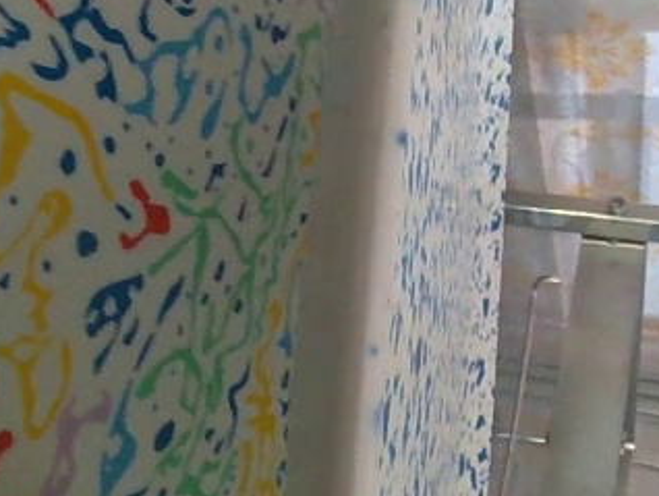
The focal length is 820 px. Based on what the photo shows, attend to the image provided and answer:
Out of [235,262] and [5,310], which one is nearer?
[5,310]

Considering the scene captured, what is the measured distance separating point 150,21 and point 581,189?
468 millimetres

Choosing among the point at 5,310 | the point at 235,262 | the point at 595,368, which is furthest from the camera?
the point at 595,368

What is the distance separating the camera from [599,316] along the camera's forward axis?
38.1 cm

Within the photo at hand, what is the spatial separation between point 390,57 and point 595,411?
32.6cm

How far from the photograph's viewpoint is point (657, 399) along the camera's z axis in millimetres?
806

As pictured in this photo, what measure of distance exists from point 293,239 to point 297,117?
1.03 inches

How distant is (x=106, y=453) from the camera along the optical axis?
12.4cm

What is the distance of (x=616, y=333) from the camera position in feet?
1.232

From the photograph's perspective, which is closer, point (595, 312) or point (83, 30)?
point (83, 30)

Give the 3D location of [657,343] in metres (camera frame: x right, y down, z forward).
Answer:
(0.296, 0.086, 0.738)

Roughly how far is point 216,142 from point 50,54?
44 mm

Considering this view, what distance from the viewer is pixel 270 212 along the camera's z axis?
0.167m

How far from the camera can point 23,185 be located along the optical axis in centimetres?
10.2

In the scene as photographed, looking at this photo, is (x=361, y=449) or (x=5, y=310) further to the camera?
(x=5, y=310)

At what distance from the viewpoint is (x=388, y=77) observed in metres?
0.067

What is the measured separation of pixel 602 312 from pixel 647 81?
5.58 inches

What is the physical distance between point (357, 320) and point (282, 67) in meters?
0.110

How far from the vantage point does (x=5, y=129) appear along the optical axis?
3.84 inches

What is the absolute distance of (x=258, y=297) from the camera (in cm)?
16.5

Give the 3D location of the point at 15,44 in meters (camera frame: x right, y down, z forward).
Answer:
(-0.038, -0.025, 0.097)

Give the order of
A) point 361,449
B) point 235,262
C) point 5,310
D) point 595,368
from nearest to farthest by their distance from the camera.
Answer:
point 361,449
point 5,310
point 235,262
point 595,368

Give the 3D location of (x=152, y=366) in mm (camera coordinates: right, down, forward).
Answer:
(-29, 19, 133)
